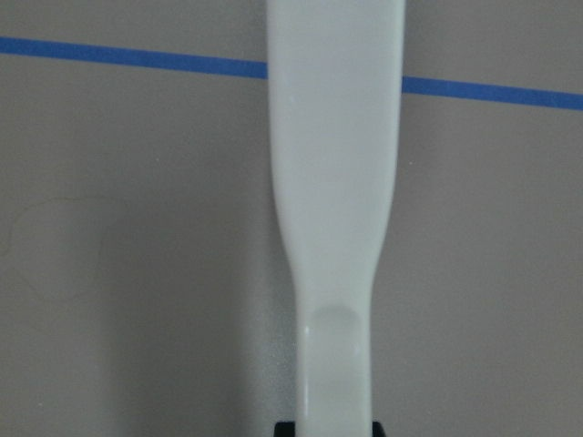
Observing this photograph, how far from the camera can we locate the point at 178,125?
271 millimetres

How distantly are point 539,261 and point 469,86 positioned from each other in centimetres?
12.6

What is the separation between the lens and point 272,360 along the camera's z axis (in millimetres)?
289

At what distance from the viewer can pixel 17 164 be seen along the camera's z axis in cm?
27.4

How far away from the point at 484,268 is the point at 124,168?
24.7cm

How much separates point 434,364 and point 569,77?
8.17 inches

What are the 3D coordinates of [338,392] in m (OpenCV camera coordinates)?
(0.018, 0.069, 0.165)

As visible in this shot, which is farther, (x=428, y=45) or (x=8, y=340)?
(x=8, y=340)

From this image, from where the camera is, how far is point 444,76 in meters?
0.268

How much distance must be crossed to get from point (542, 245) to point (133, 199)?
0.894ft

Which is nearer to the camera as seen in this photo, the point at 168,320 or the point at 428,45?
the point at 428,45

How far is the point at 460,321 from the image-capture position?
28.6 cm

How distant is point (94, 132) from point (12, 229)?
0.282ft

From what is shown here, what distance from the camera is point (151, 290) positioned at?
0.929 feet

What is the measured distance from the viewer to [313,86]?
0.164 m

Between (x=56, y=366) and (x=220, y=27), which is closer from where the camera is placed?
(x=220, y=27)

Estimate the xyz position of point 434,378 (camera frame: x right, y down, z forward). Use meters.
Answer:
(0.098, 0.111, 0.291)

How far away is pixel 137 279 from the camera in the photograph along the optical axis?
282 mm

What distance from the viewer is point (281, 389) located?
0.291 meters

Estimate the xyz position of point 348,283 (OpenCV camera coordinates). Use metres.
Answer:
(0.022, 0.026, 0.166)

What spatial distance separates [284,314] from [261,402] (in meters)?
0.065
